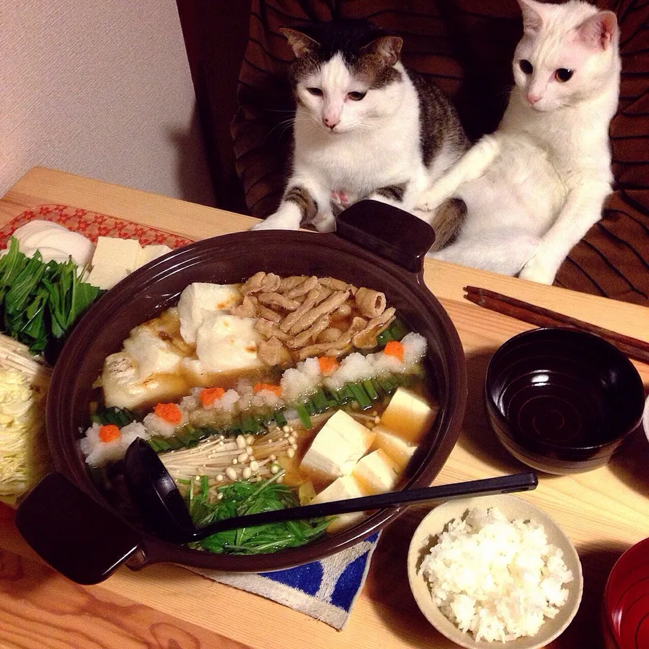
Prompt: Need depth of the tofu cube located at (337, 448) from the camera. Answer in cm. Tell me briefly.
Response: From the lens, the tofu cube located at (337, 448) is about 61.2 cm away.

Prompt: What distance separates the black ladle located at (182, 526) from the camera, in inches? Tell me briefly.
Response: Looking through the camera, the black ladle located at (182, 526) is about 22.2 in away.

